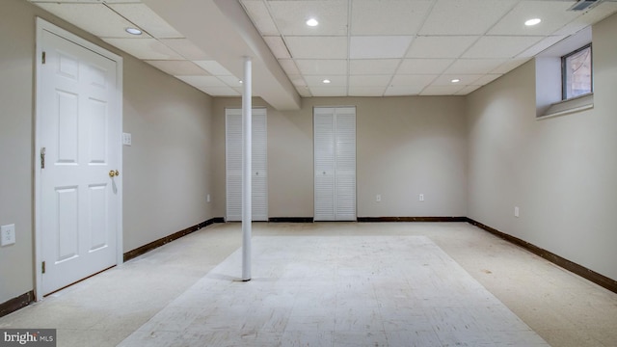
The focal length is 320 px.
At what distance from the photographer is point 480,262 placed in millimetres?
3439

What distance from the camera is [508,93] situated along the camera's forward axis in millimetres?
4387

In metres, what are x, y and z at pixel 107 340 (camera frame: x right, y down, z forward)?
(-1.20, 1.00, 1.93)

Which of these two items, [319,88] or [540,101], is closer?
[540,101]

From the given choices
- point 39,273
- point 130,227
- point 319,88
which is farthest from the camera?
point 319,88

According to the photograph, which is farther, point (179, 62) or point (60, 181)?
point (179, 62)

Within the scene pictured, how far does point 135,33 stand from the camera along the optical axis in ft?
9.82

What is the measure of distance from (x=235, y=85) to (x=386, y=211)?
3435 millimetres

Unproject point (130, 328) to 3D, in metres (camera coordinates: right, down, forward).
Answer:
(-1.14, 1.00, 2.09)

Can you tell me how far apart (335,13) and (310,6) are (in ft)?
0.75

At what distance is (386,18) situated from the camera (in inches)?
109

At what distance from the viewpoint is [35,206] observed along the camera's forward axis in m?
2.46

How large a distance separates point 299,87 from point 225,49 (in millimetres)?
2390

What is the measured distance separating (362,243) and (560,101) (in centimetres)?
280

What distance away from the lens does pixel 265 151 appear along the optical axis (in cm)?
607

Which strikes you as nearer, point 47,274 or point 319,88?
point 47,274

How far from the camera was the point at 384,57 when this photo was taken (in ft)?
12.3

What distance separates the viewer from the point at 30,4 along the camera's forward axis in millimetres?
2424

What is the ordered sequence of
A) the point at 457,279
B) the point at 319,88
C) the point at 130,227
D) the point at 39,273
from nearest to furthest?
1. the point at 39,273
2. the point at 457,279
3. the point at 130,227
4. the point at 319,88

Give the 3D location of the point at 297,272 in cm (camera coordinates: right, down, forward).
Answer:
(-11, 96, 316)

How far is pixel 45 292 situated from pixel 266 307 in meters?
1.78

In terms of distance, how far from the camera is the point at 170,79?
14.5 ft

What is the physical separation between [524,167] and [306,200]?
11.4 feet
